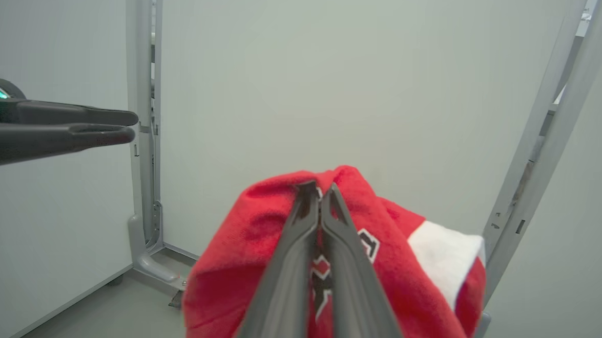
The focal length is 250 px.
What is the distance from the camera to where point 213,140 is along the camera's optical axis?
2.631ft

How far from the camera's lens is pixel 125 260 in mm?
817

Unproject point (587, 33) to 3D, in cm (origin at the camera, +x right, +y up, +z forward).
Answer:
(52.1, 25.0, 41.4)

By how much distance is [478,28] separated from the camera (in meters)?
0.488

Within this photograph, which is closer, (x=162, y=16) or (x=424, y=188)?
(x=424, y=188)

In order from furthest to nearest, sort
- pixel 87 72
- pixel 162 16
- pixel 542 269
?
1. pixel 162 16
2. pixel 87 72
3. pixel 542 269

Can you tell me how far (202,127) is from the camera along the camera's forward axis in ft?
2.648

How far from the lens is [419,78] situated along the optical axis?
54.9 cm

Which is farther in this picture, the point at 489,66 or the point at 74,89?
the point at 74,89

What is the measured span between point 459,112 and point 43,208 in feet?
3.173

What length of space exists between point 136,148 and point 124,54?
0.257m

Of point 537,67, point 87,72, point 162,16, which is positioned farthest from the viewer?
point 162,16

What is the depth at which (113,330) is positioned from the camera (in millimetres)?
685

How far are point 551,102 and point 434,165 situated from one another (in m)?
0.249

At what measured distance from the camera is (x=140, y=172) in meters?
0.850

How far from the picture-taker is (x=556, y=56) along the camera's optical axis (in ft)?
1.467

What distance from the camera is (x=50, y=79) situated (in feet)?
1.785

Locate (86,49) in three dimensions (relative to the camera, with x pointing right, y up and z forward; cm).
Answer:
(-50.6, 28.3, 60.9)

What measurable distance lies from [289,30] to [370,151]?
1.162ft

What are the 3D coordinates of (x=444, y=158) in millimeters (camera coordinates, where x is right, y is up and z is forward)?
(338, 25, 576)

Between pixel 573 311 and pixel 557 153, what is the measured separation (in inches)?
15.99

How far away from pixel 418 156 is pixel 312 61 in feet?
1.135

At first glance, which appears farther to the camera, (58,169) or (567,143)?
(58,169)
